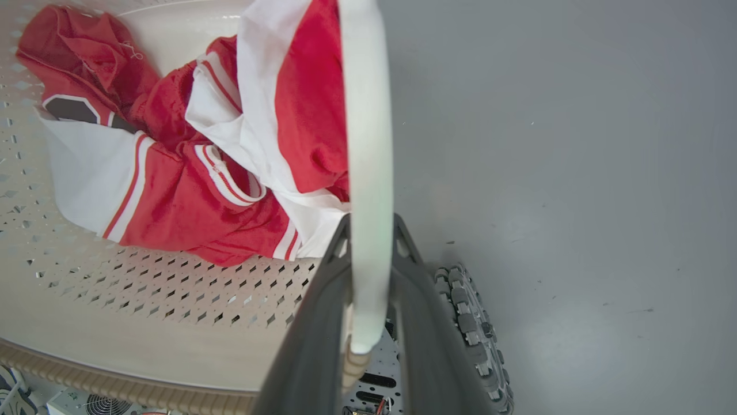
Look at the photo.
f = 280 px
**Question:** Is the spot at pixel (614, 75) more distant from the camera than 70 centimetres?
**Answer:** nope

**Question:** quick check: the spot at pixel (149, 168) or the spot at pixel (116, 87) closer to cam?
**Answer:** the spot at pixel (149, 168)

**Question:** How far off is the spot at pixel (667, 272) from whoever took this picture? No need to be exact.
**Answer:** ~40 centimetres

**Question:** How much farther into the scene does the spot at pixel (580, 378) lie than the spot at pixel (280, 200)? No need to be exact.
**Answer:** ~30 centimetres

**Question:** Next, the distance between the spot at pixel (215, 209) and the spot at pixel (149, 168). No need to be exact.
**Answer:** ~5 centimetres

